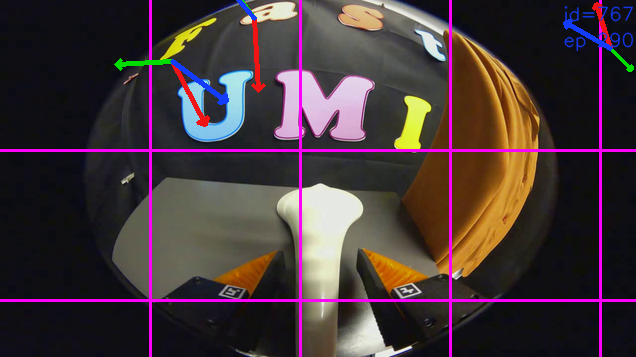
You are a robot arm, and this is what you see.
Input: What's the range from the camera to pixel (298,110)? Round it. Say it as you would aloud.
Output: fifty-two centimetres
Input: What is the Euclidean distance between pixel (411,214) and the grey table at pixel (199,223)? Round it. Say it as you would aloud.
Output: thirty-two centimetres
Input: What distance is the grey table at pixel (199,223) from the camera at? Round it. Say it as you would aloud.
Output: seventeen centimetres
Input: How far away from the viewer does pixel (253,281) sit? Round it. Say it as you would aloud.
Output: eight centimetres
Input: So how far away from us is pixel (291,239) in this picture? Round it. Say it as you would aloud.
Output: eighteen centimetres
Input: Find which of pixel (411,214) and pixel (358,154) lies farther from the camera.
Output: pixel (358,154)
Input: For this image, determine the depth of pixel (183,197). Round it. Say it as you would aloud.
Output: twenty-one centimetres
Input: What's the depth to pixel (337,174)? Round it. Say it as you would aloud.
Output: seventy-one centimetres
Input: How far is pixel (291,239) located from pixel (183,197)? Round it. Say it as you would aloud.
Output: twenty-two centimetres
